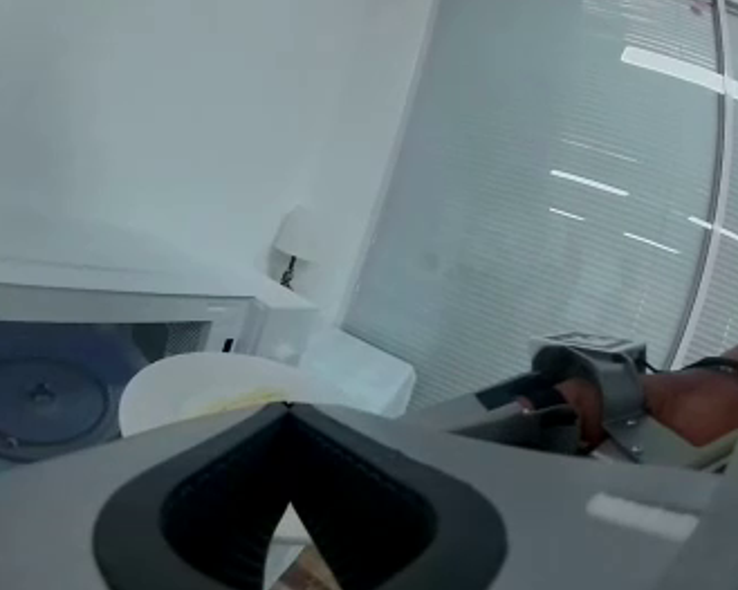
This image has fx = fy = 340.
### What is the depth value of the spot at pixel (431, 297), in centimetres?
116 centimetres

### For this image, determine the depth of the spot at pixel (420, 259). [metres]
1.16 metres

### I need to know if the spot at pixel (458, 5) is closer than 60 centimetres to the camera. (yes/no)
no

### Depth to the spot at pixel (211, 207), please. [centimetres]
83 centimetres

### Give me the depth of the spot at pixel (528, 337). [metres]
1.08 metres

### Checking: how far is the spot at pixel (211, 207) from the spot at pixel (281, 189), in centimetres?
29 centimetres

